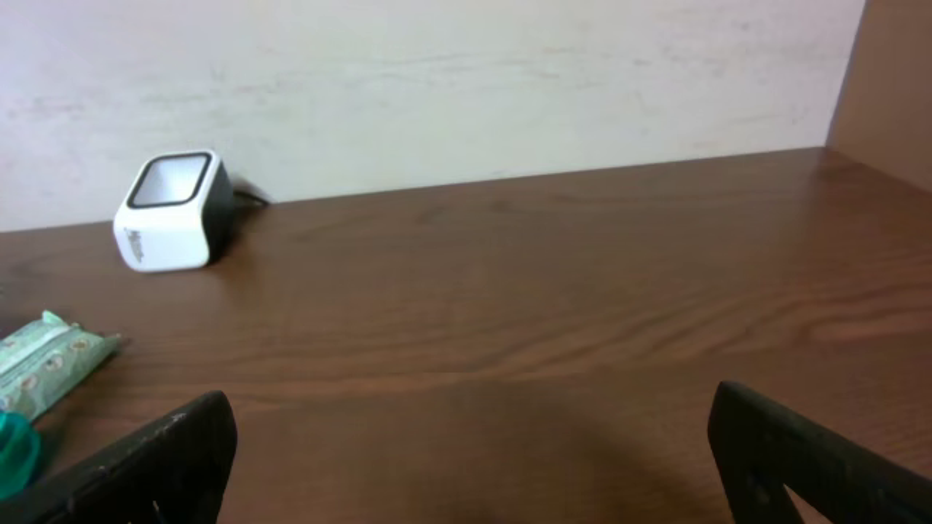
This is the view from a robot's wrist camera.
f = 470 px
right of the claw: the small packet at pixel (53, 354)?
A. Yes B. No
B.
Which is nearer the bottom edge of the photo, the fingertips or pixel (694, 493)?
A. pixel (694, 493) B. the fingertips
A.
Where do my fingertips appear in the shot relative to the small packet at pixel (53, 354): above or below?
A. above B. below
B.
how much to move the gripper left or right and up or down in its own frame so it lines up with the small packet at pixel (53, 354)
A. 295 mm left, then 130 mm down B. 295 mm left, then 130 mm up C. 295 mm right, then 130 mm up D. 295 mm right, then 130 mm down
A.
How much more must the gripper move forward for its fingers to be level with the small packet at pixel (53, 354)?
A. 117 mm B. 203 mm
B.
